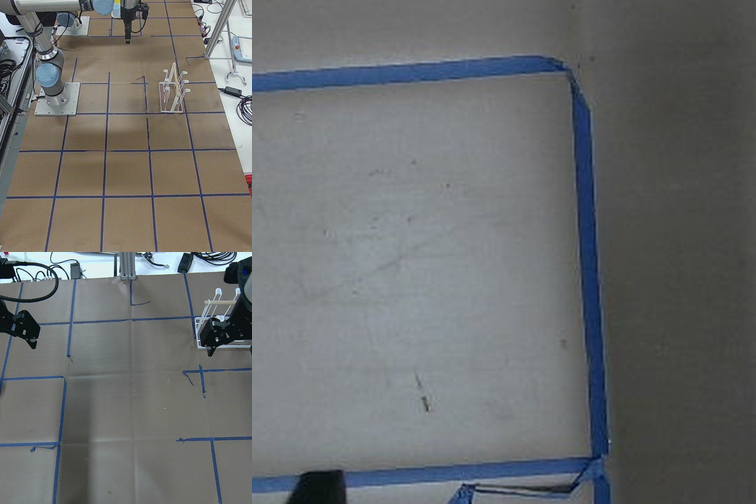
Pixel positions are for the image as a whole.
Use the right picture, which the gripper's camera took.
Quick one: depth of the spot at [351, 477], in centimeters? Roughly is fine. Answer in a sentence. It's roughly 52 centimeters from the lens.
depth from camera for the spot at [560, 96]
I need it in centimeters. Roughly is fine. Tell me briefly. 46 centimeters, roughly.
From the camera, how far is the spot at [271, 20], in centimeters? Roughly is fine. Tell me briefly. 46 centimeters.
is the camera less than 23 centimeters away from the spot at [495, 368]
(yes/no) No
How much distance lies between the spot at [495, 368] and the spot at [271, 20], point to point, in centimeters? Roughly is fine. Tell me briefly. approx 23 centimeters
